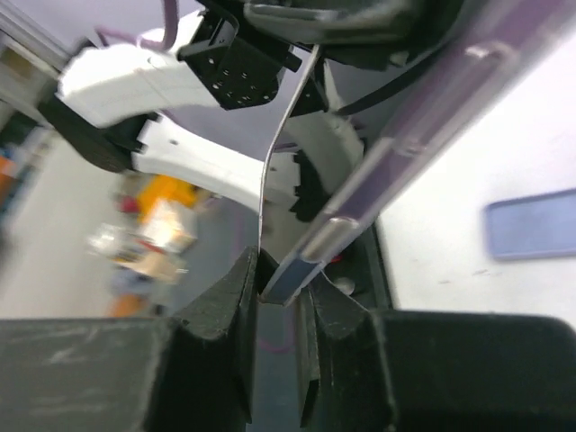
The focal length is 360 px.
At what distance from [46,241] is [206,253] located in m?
1.81

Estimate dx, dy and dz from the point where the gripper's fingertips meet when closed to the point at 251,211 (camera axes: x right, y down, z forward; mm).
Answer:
(-69, -25, 594)

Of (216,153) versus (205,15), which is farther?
(216,153)

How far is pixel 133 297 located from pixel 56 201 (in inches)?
34.45

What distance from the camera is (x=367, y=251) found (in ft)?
1.68

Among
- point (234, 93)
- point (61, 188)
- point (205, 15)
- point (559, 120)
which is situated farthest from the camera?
point (61, 188)

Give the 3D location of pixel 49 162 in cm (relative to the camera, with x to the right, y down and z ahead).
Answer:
(-158.1, -34.9, 233.8)

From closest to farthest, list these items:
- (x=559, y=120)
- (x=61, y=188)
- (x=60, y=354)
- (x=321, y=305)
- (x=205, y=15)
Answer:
1. (x=60, y=354)
2. (x=321, y=305)
3. (x=205, y=15)
4. (x=559, y=120)
5. (x=61, y=188)

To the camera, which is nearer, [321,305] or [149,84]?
[321,305]

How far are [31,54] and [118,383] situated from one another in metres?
0.72

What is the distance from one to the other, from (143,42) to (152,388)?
0.31 meters

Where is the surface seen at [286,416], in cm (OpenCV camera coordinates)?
(0.1, 27.2, 47.5)

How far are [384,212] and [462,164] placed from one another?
0.12 meters

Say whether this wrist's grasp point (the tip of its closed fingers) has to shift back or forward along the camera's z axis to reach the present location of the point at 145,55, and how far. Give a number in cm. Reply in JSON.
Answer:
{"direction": "forward", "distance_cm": 13.3}

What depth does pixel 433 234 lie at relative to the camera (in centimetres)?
46.4

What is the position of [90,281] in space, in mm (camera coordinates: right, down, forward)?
(-1213, 412, 2179)

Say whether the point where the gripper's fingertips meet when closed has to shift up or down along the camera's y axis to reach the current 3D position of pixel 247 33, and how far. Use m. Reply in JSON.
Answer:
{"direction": "up", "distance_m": 0.134}

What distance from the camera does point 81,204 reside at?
2374mm

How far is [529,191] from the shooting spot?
0.41 m

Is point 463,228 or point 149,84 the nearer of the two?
point 149,84

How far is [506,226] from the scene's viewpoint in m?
0.41

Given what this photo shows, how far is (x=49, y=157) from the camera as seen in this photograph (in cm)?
235.8

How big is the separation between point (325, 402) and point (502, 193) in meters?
0.46

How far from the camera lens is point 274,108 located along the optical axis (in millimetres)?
727

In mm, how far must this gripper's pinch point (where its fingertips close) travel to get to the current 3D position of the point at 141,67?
230

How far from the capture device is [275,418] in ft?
1.59

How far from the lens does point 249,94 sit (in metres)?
0.27
